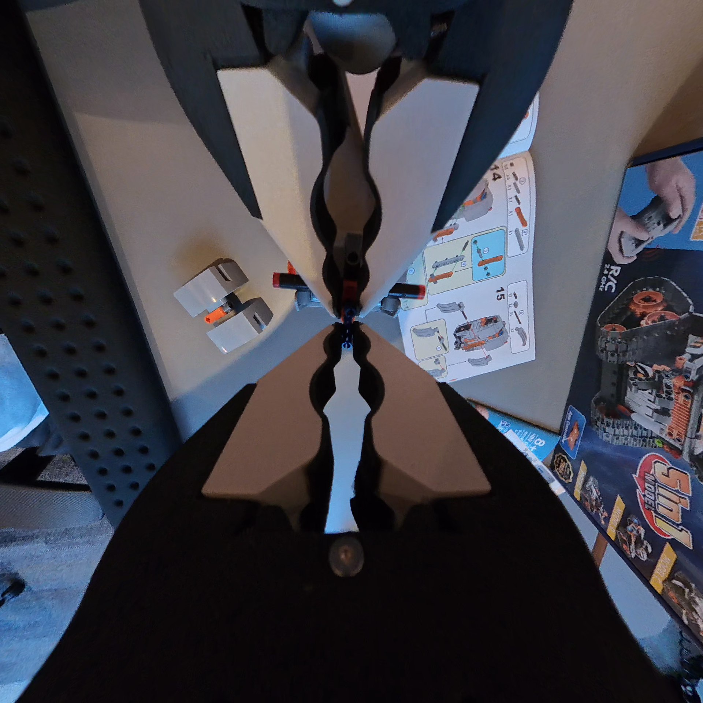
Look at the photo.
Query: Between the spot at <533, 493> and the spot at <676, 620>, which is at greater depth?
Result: the spot at <676, 620>
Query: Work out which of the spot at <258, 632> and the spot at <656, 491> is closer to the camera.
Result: the spot at <258, 632>
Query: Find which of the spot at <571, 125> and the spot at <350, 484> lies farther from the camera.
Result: the spot at <350, 484>
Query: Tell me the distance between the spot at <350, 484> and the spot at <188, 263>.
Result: 28.5 cm
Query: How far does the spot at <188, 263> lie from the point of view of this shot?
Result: 24.6 cm
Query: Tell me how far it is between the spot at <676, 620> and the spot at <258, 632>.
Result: 34.6 cm
